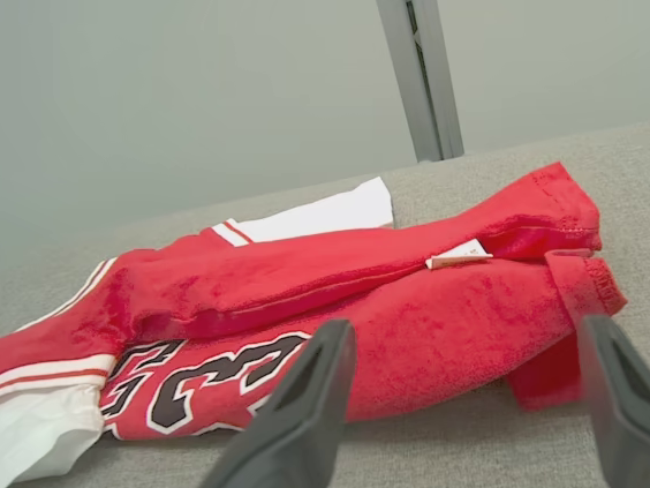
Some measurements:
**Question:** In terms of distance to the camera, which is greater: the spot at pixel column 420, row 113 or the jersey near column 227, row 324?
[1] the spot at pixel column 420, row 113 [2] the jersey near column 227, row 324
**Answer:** [1]

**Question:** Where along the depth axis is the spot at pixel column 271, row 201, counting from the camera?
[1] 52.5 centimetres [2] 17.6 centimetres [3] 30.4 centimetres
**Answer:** [1]

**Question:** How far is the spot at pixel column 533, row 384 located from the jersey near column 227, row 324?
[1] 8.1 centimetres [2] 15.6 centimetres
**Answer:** [2]

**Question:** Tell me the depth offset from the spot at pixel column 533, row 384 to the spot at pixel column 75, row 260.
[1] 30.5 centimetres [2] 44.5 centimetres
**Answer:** [1]

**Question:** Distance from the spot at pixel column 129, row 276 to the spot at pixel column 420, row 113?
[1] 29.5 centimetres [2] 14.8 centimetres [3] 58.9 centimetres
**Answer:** [3]

